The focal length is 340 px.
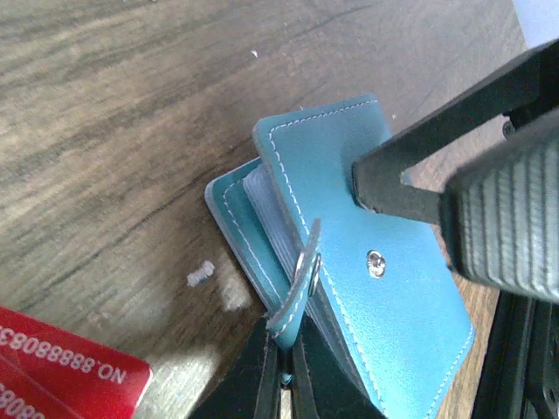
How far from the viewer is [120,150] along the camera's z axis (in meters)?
0.081

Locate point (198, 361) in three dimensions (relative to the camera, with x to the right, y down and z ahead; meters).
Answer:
(-0.021, 0.037, 0.085)

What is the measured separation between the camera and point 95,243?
0.243 ft

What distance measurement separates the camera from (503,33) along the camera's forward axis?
1.097 feet

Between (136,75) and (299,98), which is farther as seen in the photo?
(299,98)

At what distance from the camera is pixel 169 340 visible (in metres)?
0.081

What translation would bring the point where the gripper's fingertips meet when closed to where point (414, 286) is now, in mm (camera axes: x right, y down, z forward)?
(44, -9, 21)

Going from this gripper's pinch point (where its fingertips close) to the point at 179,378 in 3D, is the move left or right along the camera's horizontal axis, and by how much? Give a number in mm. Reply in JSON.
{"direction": "left", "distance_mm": 25}

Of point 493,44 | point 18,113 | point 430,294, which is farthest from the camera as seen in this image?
point 493,44

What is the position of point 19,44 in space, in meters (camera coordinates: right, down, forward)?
(-0.055, -0.035, 0.071)

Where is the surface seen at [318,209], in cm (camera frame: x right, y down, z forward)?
(1.0, -0.1, 9.3)

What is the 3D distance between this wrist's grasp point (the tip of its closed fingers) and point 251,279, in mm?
18

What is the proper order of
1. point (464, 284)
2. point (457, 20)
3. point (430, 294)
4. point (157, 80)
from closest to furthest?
point (157, 80) → point (430, 294) → point (464, 284) → point (457, 20)

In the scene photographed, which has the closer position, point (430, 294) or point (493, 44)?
point (430, 294)

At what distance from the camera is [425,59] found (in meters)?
0.203

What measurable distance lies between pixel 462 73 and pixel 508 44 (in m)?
0.158

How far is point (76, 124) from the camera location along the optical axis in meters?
0.075

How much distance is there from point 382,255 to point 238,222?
0.154 feet

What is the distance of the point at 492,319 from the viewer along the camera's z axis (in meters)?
0.209

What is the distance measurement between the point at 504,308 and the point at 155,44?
0.260 metres

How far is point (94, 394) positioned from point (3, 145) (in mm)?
53

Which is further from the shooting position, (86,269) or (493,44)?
(493,44)

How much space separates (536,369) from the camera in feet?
0.731

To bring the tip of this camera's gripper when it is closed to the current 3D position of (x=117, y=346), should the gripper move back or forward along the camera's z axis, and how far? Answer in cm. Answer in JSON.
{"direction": "back", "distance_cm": 2.1}

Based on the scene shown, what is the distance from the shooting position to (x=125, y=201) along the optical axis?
0.080 meters

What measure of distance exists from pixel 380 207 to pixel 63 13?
0.095 meters

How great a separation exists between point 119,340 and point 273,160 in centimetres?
5.4
